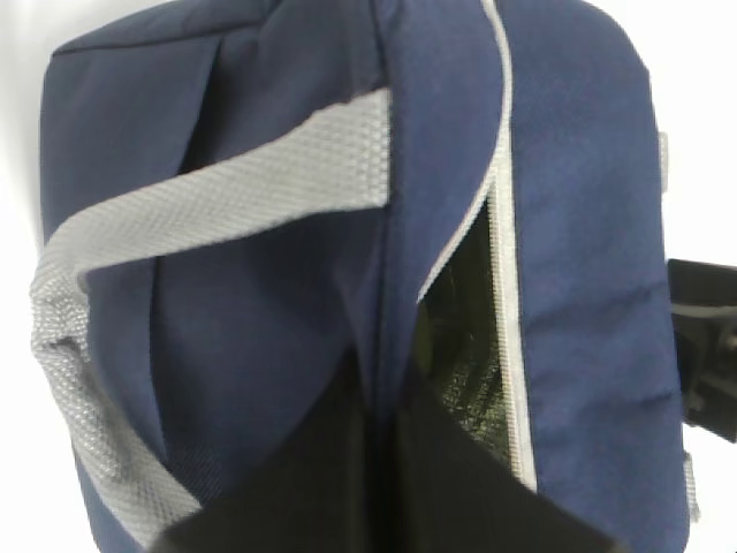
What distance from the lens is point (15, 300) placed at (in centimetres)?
28.3

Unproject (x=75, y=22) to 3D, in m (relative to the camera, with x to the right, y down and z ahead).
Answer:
(-0.146, -0.117, 0.285)

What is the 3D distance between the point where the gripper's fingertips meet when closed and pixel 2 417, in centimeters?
25.0

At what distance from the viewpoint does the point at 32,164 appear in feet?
0.930

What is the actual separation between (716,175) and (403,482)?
1.566 ft

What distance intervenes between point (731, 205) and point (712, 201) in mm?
23

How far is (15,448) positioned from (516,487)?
0.982ft

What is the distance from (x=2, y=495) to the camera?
0.286 m

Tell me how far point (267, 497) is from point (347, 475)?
0.011 meters

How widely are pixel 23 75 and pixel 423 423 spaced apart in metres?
0.285

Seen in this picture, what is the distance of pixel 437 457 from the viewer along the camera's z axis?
77 millimetres

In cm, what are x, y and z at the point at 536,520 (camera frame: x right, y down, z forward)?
(1.8, 2.8, 6.2)

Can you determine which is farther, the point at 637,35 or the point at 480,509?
the point at 637,35

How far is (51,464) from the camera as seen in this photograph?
11.54 inches

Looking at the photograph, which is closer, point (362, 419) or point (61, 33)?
point (362, 419)

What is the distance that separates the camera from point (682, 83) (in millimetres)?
435

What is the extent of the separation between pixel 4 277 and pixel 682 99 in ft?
1.526

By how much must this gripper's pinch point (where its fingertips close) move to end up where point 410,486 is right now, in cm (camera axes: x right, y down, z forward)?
(0.3, -0.3, -4.9)

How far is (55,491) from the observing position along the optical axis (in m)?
0.295

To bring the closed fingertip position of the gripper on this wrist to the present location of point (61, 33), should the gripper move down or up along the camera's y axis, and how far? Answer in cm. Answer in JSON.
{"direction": "up", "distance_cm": 14.3}

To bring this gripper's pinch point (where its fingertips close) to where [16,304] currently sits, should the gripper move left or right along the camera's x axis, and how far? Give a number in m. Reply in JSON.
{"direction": "left", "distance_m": 0.177}

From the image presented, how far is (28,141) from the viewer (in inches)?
11.11

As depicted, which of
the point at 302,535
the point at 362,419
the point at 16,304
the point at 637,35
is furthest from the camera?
the point at 637,35

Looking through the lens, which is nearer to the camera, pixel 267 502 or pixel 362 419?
pixel 267 502

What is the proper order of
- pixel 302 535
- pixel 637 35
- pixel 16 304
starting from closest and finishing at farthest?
pixel 302 535 < pixel 16 304 < pixel 637 35

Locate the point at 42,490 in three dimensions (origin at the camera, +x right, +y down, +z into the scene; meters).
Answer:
(-0.167, 0.119, 0.292)

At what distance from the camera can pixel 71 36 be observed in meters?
0.285
